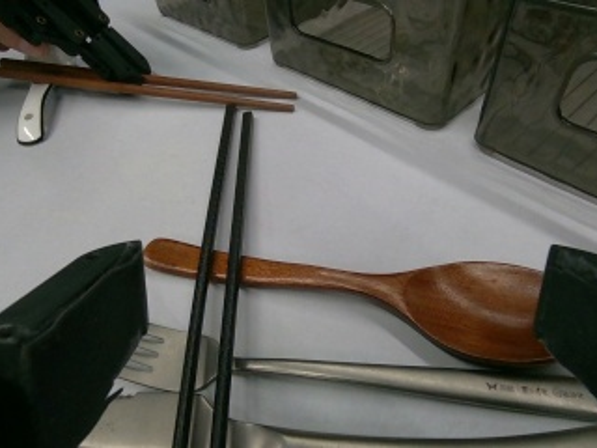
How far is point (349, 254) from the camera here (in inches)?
7.11

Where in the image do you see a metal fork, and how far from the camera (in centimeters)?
(424, 379), 13.6 centimeters

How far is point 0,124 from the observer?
0.301 meters

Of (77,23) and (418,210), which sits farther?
(77,23)

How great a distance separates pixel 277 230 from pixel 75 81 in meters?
0.218

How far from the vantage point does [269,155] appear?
235 millimetres

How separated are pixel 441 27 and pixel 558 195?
0.319 feet

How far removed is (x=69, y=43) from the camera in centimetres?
27.3

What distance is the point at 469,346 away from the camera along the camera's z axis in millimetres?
137

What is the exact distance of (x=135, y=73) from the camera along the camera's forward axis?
11.36 inches

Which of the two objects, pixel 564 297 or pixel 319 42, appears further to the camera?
pixel 319 42

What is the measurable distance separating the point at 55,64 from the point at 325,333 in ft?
1.008

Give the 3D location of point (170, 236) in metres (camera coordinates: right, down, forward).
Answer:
(-0.063, 0.006, 0.202)

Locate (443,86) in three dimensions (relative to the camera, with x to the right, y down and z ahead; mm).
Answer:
(76, -73, 214)

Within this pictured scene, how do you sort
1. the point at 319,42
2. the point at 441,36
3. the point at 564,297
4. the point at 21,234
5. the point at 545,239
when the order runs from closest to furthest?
the point at 564,297 → the point at 545,239 → the point at 441,36 → the point at 21,234 → the point at 319,42

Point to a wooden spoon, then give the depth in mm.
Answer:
(463, 299), 148 mm

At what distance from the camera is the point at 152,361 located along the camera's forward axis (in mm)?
155

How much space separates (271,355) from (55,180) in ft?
0.603

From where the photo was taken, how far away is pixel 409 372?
0.138 metres
